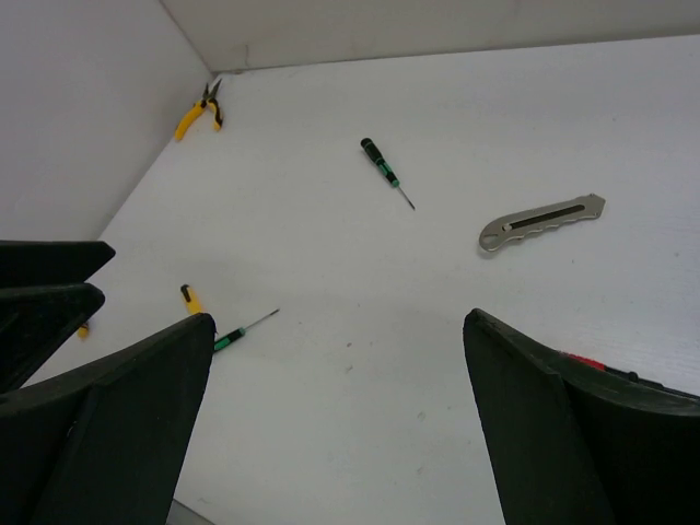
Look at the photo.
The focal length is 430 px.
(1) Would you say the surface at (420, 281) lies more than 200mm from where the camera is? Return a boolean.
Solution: True
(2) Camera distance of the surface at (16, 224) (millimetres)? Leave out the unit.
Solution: 635
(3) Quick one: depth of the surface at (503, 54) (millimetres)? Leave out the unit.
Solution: 618
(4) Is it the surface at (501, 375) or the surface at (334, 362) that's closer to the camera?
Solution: surface at (501, 375)
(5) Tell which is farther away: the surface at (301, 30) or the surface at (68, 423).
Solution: surface at (301, 30)
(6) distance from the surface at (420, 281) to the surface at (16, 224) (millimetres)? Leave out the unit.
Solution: 601
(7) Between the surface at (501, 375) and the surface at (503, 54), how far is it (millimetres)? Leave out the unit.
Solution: 632
